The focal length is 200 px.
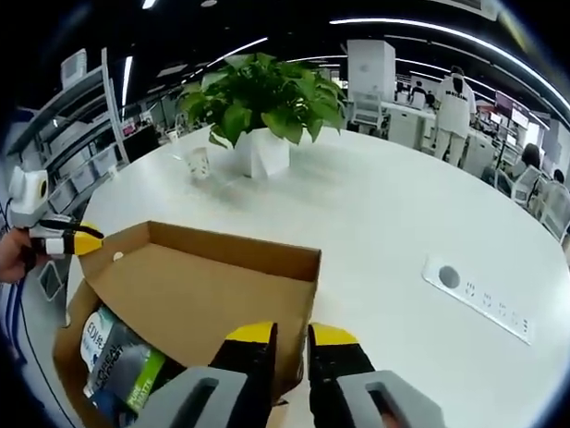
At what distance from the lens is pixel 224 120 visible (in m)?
0.298

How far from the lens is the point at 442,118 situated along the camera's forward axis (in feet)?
5.053

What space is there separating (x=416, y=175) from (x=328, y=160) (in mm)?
262

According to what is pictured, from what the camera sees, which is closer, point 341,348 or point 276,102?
point 341,348

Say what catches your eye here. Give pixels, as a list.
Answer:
- soft green-white pouch [125, 365]

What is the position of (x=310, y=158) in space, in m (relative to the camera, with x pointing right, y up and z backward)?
(0.075, 0.165, -0.559)

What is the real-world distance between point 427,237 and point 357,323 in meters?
0.208

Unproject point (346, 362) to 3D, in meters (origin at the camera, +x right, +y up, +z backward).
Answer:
(0.024, -0.058, -0.058)

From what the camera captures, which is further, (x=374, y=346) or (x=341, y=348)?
(x=374, y=346)

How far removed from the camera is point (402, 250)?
25.8 cm

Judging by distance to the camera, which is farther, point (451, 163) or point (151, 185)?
point (451, 163)

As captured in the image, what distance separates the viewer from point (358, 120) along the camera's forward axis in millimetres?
2637

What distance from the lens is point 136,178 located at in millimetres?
688

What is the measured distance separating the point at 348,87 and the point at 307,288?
5404 mm

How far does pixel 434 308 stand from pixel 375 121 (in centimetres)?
299.5

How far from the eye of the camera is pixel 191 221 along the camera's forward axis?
367mm

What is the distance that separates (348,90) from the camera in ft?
13.577

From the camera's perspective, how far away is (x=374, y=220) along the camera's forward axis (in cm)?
32.0
